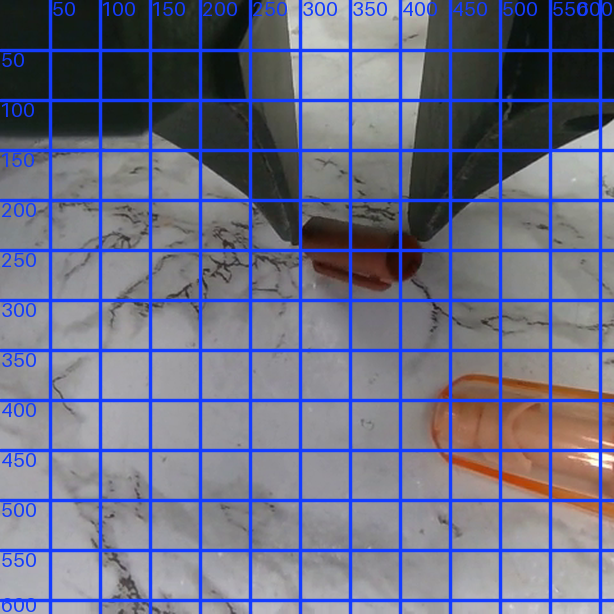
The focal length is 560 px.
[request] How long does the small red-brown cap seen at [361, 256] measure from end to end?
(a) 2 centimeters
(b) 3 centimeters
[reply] (b) 3 centimeters
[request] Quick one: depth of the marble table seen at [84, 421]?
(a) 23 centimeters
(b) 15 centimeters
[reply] (b) 15 centimeters
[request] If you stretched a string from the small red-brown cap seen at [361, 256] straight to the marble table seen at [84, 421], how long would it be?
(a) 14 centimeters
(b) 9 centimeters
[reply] (b) 9 centimeters
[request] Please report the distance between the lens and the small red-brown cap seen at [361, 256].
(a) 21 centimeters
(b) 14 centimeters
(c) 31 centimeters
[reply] (b) 14 centimeters
